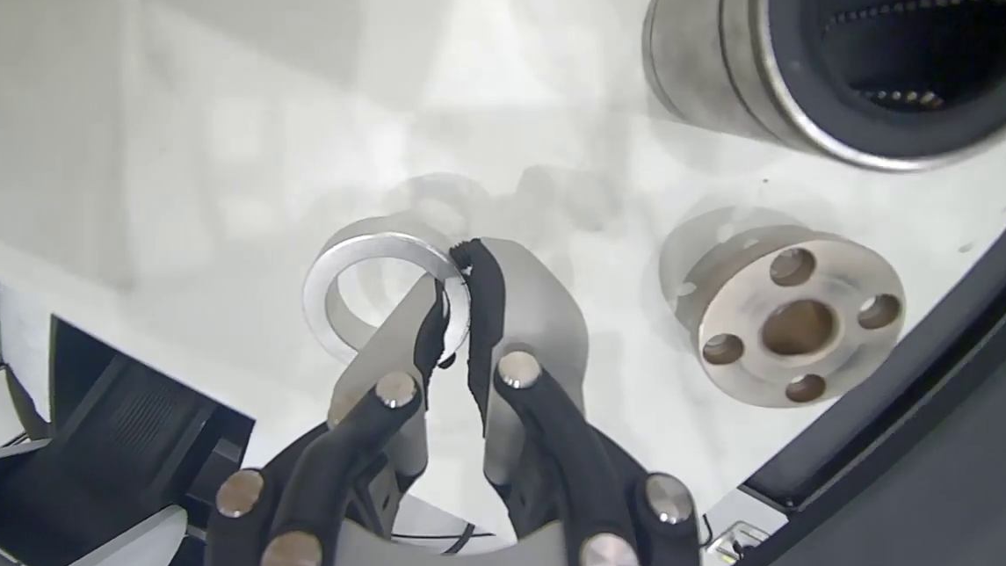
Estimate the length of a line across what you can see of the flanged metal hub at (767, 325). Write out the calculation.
Real size ≈ 5.6 cm
Edges: (699, 359), (890, 265)
Size in pixels = √((890 - 699)² + (359 - 265)²) = 213 px
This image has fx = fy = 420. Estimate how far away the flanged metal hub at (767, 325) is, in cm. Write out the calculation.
Distance from the camera = focal length × real size / size in pixels = 420 × 5.6 / 213 = 11.0 cm
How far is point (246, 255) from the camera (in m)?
0.17
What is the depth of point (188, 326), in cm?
18.8
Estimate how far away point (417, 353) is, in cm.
10.1
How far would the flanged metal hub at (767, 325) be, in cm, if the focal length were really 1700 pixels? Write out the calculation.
Distance from the camera = focal length × real size / size in pixels = 1700 × 5.6 / 213 = 44.7 cm
